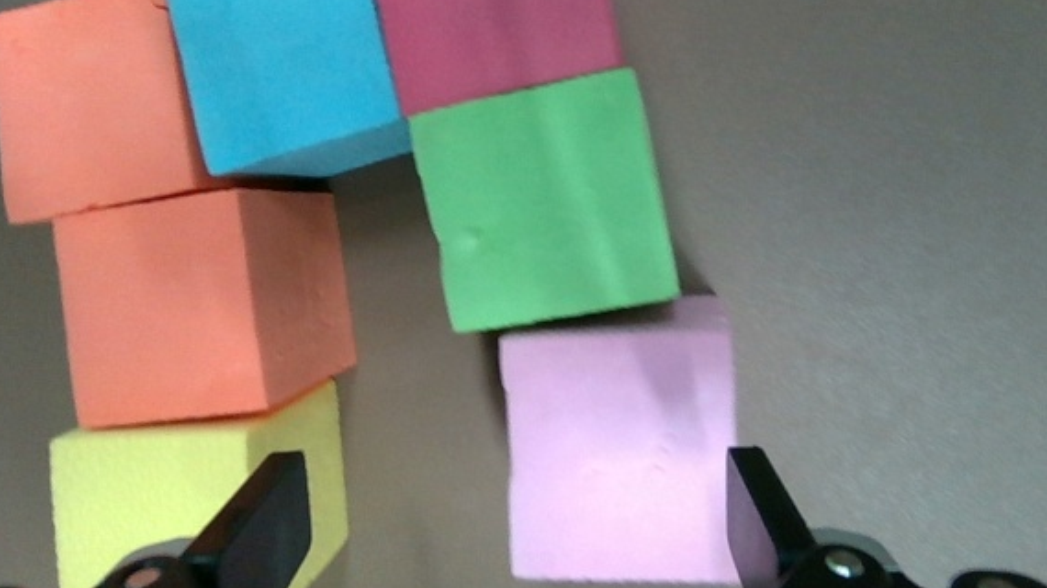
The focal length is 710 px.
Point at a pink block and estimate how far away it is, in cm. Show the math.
Pixel: (621, 407)
Endpoints: (614, 321), (628, 579)
Apparent size = √((628 − 614)² + (579 − 321)²) = 258 px
Physical size ≈ 6.5 cm
Distance = focal length × physical size ÷ apparent size = 710 × 6.5 ÷ 258 = 17.9 cm
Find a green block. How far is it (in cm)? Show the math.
Pixel: (539, 177)
Endpoints: (521, 93), (566, 316)
Apparent size = √((566 − 521)² + (316 − 93)²) = 227 px
Physical size ≈ 5.8 cm
Distance = focal length × physical size ÷ apparent size = 710 × 5.8 ÷ 227 = 18.1 cm
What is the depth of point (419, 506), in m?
0.247
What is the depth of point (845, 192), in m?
0.226
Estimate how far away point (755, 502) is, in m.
0.124
